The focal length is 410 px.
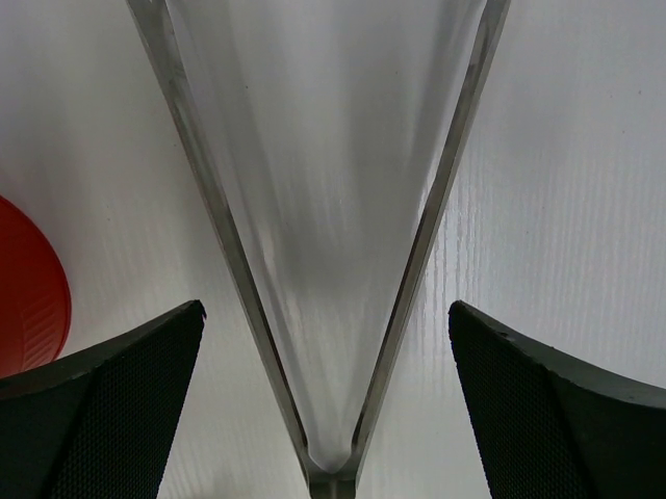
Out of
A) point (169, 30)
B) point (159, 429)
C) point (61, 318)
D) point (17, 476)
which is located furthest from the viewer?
point (61, 318)

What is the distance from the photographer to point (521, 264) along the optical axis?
176 millimetres

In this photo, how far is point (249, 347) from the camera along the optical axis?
0.607ft

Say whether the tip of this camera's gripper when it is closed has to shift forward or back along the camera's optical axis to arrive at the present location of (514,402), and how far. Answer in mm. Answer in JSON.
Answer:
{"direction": "back", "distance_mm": 51}

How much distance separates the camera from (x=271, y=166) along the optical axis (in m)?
0.163

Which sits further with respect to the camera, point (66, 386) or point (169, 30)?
point (169, 30)

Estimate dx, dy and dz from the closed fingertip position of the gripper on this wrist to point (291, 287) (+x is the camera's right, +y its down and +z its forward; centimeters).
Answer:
(-1.4, -0.5, 2.8)

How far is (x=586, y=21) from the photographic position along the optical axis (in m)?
0.151

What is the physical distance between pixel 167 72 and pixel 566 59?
152 mm

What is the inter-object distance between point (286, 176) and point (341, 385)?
9.9 cm

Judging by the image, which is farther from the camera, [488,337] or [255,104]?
[255,104]

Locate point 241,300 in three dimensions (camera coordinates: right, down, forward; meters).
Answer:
(-0.040, 0.021, 0.179)

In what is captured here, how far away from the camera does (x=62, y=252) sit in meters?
0.172

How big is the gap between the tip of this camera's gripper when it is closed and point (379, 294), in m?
0.038

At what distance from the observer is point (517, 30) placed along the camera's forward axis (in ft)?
0.496

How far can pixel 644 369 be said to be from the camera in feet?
0.629

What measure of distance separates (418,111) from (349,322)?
0.306 ft

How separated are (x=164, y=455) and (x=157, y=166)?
0.106 metres

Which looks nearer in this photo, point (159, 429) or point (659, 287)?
point (159, 429)

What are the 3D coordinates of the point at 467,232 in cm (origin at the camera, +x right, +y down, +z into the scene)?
(5.7, -0.9, 17.2)

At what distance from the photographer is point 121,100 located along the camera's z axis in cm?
15.6

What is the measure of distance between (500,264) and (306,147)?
0.316 feet

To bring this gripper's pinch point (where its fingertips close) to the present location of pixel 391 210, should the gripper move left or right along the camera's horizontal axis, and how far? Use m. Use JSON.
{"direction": "right", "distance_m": 0.028}

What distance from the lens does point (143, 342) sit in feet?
0.337

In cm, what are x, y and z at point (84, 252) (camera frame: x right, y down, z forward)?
(-10.5, 0.0, 17.2)

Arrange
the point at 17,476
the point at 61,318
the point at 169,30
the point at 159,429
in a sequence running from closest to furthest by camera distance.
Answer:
the point at 17,476 < the point at 159,429 < the point at 169,30 < the point at 61,318

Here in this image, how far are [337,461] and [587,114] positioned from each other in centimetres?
19.2
